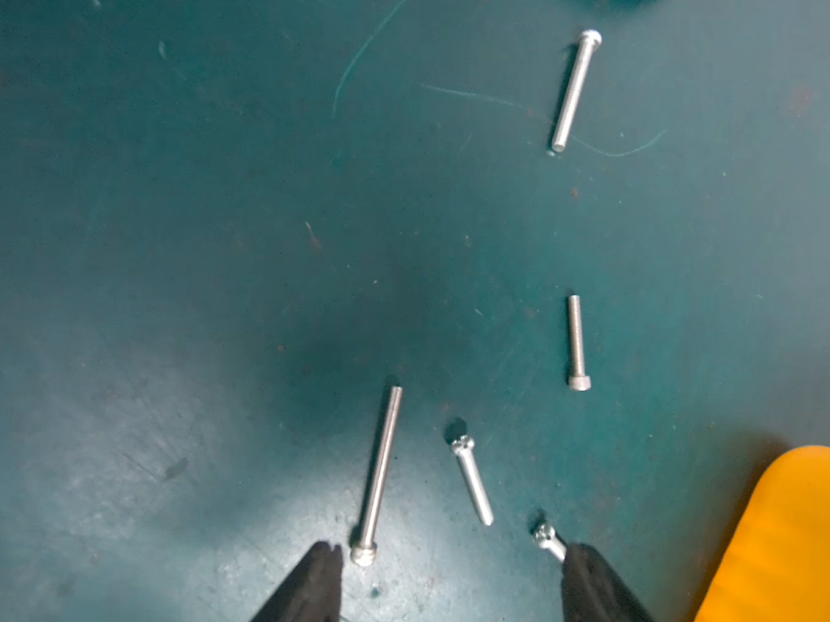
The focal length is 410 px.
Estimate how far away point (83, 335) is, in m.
0.108
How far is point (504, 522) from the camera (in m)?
0.155
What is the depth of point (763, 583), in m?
0.176
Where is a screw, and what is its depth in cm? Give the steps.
Pixel: (591, 39)
Edges: (552, 149), (593, 29)
Size in pixels = sqrt((593 - 552)^2 + (149 - 29)^2) = 127 px
Real size: about 4.6 cm
Distance from the camera = focal length * real size / size in pixels = 410 * 4.6 / 127 = 14.9 cm
